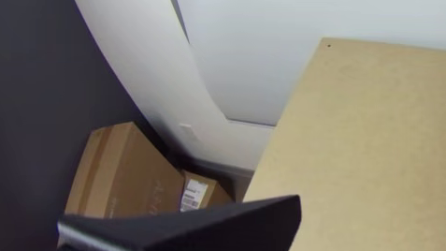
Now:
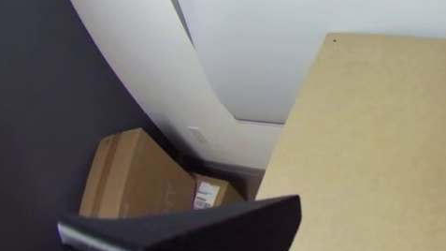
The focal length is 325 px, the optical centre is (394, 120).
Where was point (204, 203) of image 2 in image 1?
[192, 201]
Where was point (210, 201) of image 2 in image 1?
[198, 199]
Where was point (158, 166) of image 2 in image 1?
[148, 162]
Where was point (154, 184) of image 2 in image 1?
[143, 179]
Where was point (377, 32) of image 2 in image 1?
[372, 39]
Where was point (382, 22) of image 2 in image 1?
[378, 30]
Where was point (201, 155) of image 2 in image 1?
[191, 153]
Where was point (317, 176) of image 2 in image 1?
[306, 181]
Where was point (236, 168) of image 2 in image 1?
[224, 167]
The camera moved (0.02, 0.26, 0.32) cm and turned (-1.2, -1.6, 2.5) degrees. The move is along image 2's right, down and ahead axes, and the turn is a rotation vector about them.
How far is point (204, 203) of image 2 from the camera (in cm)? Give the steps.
In image 1: (192, 201)
Lens distortion: too large to triangulate
Depth ≈ 112.7 cm
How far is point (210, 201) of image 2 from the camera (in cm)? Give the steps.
In image 1: (198, 199)
Lens distortion: too large to triangulate
Depth ≈ 113.2 cm
